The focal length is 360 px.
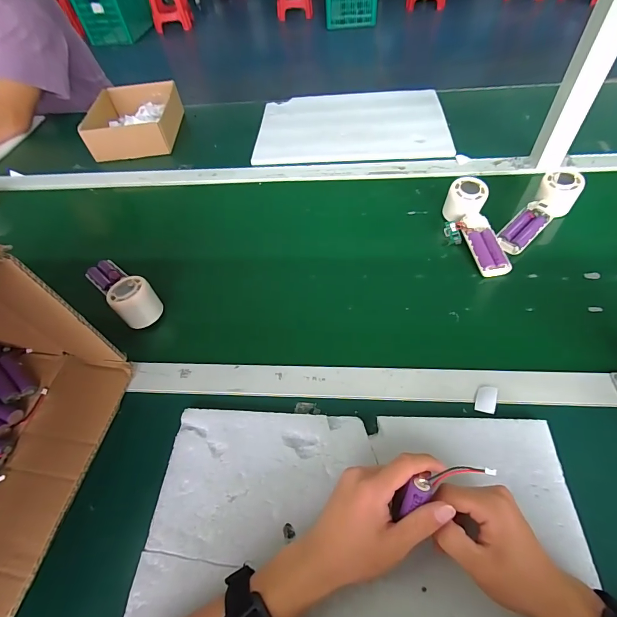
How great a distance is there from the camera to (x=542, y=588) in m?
0.260

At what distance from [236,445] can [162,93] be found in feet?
2.804

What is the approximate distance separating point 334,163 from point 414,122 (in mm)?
209

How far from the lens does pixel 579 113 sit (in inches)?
22.08

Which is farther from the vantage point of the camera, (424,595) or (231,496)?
(231,496)

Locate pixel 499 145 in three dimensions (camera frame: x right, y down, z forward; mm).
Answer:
(385, -329, 723)

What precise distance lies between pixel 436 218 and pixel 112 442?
22.54 inches

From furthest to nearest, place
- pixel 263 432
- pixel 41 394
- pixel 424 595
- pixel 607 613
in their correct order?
1. pixel 41 394
2. pixel 263 432
3. pixel 424 595
4. pixel 607 613

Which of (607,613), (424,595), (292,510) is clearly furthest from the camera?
(292,510)

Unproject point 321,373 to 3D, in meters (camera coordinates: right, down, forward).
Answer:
(0.017, 0.081, 0.447)

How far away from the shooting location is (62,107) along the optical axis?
3.189 ft

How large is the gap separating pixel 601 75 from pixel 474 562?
0.659m

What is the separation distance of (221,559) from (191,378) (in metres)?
0.204

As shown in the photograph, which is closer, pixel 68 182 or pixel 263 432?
pixel 263 432

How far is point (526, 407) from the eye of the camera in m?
0.397

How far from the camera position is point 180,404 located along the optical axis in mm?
426

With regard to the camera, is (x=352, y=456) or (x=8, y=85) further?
(x=8, y=85)

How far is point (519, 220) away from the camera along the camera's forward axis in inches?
21.72

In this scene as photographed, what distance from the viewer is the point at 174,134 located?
821 mm

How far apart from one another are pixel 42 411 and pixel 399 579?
0.446m

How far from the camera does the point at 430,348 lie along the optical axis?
1.603 feet

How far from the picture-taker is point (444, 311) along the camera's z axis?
1.616 feet

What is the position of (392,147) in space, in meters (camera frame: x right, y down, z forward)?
(0.171, -0.327, 0.729)
